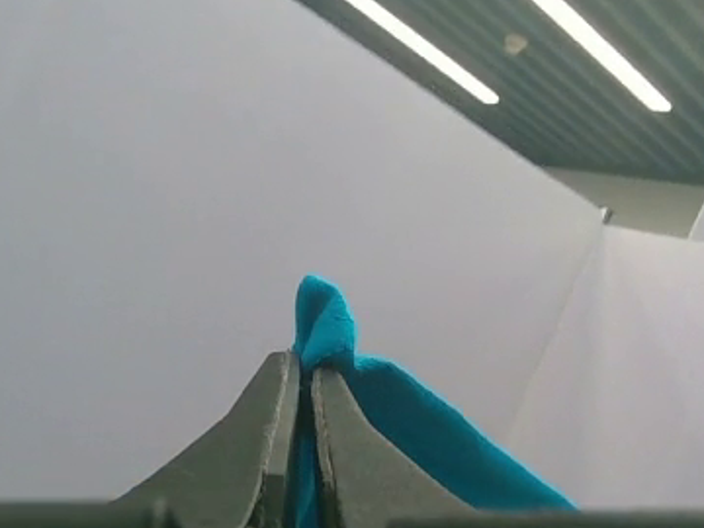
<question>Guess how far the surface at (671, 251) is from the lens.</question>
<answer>Roughly 1.065 m.</answer>
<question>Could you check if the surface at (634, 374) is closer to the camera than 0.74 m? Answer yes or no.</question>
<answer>No</answer>
